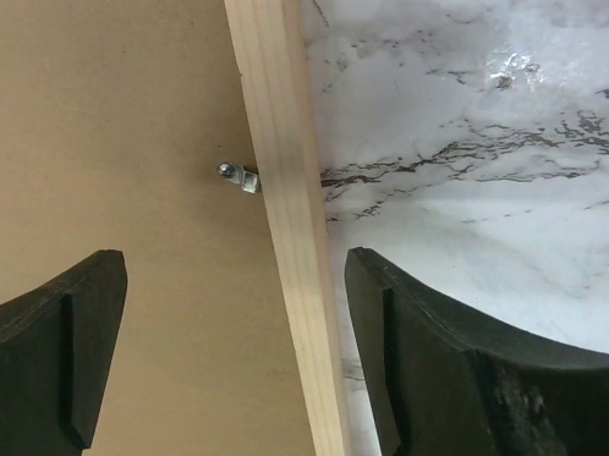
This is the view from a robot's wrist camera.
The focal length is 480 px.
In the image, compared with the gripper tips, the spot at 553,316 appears lower.
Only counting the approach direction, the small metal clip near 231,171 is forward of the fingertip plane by 0.036 m.
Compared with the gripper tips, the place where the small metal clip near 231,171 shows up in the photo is higher.
